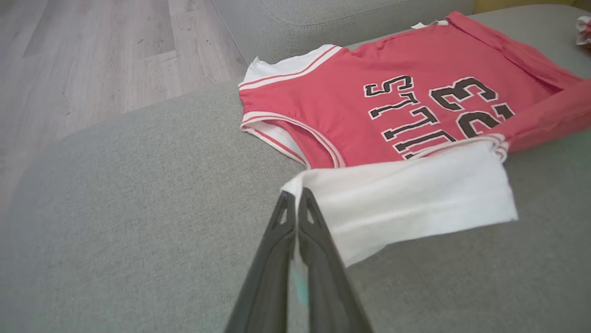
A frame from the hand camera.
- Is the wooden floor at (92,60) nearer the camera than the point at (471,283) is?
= no
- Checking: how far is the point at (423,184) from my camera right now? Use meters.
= 0.112
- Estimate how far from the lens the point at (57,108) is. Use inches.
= 31.6
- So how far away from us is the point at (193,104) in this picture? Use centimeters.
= 29.5
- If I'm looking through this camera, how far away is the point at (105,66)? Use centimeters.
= 90.8
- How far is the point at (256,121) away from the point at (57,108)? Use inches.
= 40.6
